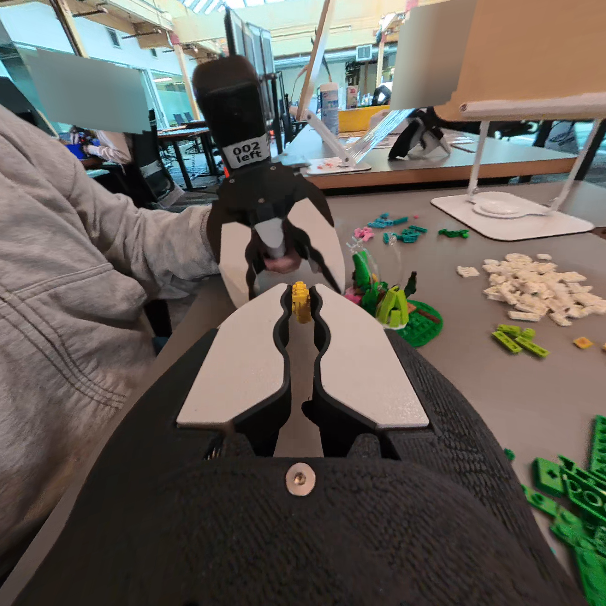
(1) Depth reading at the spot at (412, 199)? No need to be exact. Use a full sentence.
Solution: The picture puts the spot at (412, 199) at a depth of 58 cm.
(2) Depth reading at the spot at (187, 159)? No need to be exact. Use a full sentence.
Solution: The picture puts the spot at (187, 159) at a depth of 492 cm.
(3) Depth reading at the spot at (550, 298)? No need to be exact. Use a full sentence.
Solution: The picture puts the spot at (550, 298) at a depth of 27 cm.
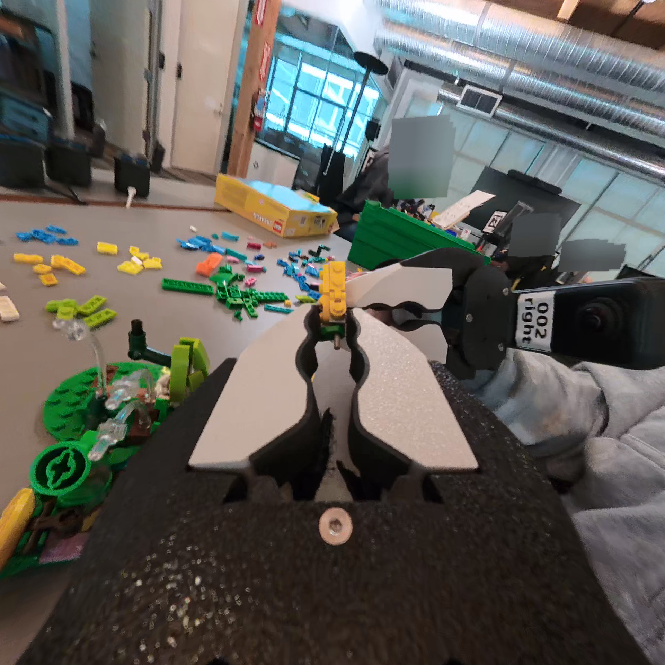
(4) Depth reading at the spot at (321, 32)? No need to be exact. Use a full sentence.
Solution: The picture puts the spot at (321, 32) at a depth of 425 cm.
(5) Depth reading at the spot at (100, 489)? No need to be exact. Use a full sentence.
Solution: The picture puts the spot at (100, 489) at a depth of 11 cm.
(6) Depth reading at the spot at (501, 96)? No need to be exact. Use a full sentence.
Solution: The picture puts the spot at (501, 96) at a depth of 466 cm.
